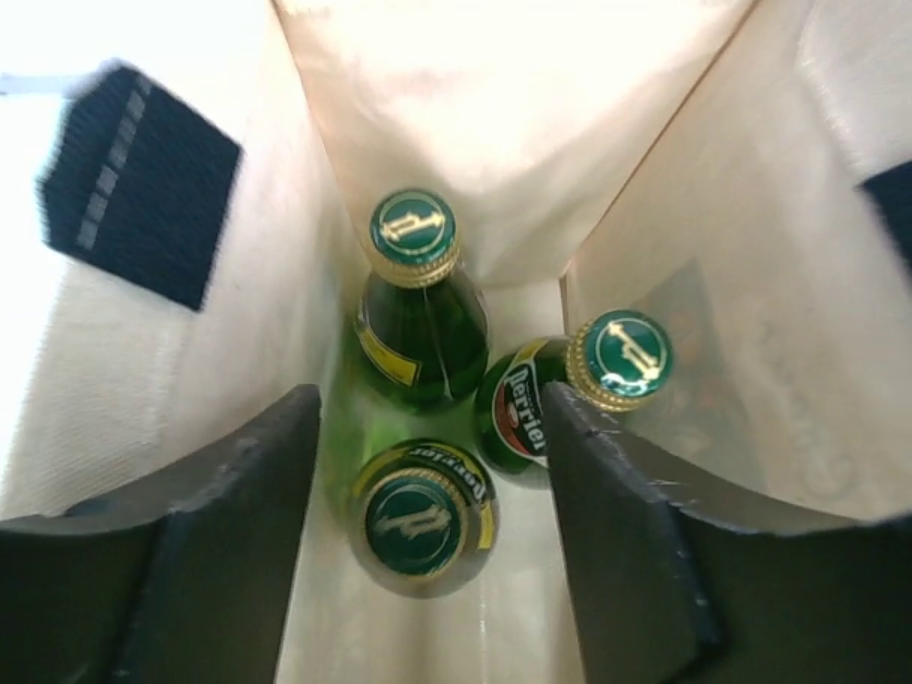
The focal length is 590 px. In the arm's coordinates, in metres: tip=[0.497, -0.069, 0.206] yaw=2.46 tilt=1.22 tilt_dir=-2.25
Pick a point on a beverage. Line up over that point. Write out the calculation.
Beverage: pixel (423, 507)
Going straight down, the gripper lands at: (433, 441)
Gap right in the image ~ -0.002 m
Gap up in the image ~ -0.026 m
Image right, in the arm's axes = (cos(yaw), sin(yaw)) = (cos(2.46), sin(2.46)) = (-0.777, 0.630)
Image up, in the arm's axes = (-sin(yaw), cos(yaw)) = (-0.630, -0.777)
Move = gap right * image right + gap up * image up = -0.002 * (-0.777, 0.630) + (-0.026) * (-0.630, -0.777) = (0.018, 0.019) m
New position = tip + move = (0.497, -0.069) + (0.018, 0.019) = (0.515, -0.050) m
Length of the move = sqrt(0.018**2 + 0.019**2) = 0.026 m
Lined up to begin with (within 0.02 m)? 0.026 >= 0.02, so no
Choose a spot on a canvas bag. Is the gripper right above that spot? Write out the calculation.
Canvas bag: pixel (186, 375)
Going straight down, the gripper lands at: (433, 441)
Gap right in the image ~ -0.047 m
Gap up in the image ~ -0.003 m
Image right, in the arm's axes = (cos(yaw), sin(yaw)) = (cos(2.46), sin(2.46)) = (-0.777, 0.630)
Image up, in the arm's axes = (-sin(yaw), cos(yaw)) = (-0.630, -0.777)
Move = gap right * image right + gap up * image up = -0.047 * (-0.777, 0.630) + (-0.003) * (-0.630, -0.777) = (0.038, -0.027) m
New position = tip + move = (0.497, -0.069) + (0.038, -0.027) = (0.535, -0.096) m
Length of the move = sqrt(0.038**2 + (-0.027)**2) = 0.047 m
Lined up (within 0.02 m)? 0.047 >= 0.02, so no
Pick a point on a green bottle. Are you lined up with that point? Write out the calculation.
Green bottle: pixel (617, 362)
Going straight down, the gripper lands at: (433, 441)
Gap right in the image ~ 0.050 m
Gap up in the image ~ 0.011 m
Image right, in the arm's axes = (cos(yaw), sin(yaw)) = (cos(2.46), sin(2.46)) = (-0.777, 0.630)
Image up, in the arm's axes = (-sin(yaw), cos(yaw)) = (-0.630, -0.777)
Move = gap right * image right + gap up * image up = 0.050 * (-0.777, 0.630) + 0.011 * (-0.630, -0.777) = (-0.046, 0.023) m
New position = tip + move = (0.497, -0.069) + (-0.046, 0.023) = (0.451, -0.046) m
Length of the move = sqrt((-0.046)**2 + 0.023**2) = 0.051 m
Lined up (within 0.02 m)? 0.051 >= 0.02, so no
